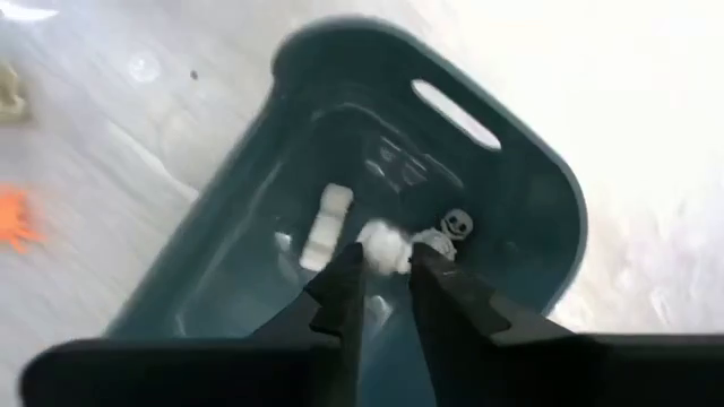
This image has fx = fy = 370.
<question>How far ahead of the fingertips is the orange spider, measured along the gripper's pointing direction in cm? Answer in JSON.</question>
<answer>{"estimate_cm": 3.6}</answer>
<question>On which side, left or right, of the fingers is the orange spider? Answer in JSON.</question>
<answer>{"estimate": "left"}</answer>
